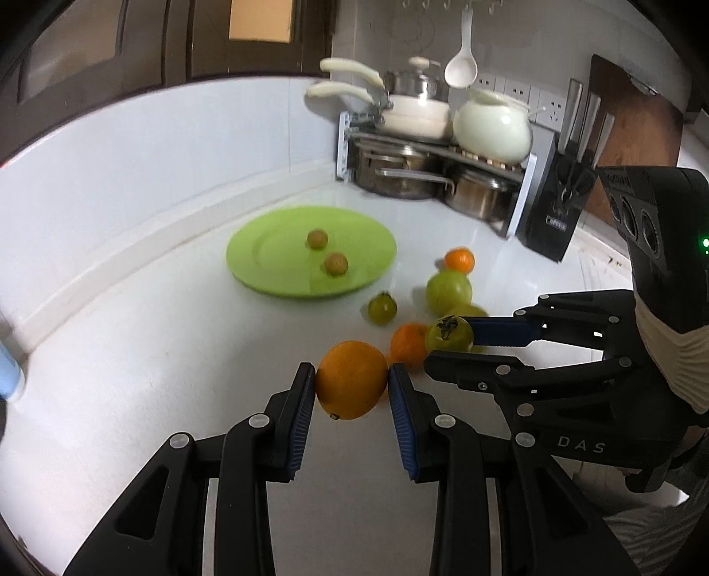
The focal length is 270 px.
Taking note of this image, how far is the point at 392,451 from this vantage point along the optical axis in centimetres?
17.4

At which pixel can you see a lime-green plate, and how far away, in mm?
(275, 234), 380 mm

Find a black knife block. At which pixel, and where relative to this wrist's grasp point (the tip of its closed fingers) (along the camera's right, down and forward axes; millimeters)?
(556,208), offset (367, -200, 233)

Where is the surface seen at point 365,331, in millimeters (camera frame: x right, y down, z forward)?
(14, 30, 262)

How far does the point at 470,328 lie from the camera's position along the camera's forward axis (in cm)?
15.0

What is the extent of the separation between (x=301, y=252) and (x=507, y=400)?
1.006 feet

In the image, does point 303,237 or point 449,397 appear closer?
point 449,397

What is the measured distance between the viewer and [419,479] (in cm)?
6.7

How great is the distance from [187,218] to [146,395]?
0.286m

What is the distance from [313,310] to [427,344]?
0.495ft

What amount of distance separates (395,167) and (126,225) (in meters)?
0.479

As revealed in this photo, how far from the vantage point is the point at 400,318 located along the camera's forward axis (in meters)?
0.277

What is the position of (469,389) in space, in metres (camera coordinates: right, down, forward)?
(0.060, 0.046, 0.125)

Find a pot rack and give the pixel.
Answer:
[439,150]

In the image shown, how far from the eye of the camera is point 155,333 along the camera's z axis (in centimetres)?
23.5

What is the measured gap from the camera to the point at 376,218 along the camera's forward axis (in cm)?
45.5

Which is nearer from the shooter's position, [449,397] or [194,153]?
[449,397]

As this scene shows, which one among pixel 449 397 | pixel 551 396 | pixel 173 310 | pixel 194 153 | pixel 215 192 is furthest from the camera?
pixel 215 192

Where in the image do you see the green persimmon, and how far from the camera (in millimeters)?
[449, 334], 145 millimeters

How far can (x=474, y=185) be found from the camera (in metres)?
0.455

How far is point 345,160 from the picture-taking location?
0.557m
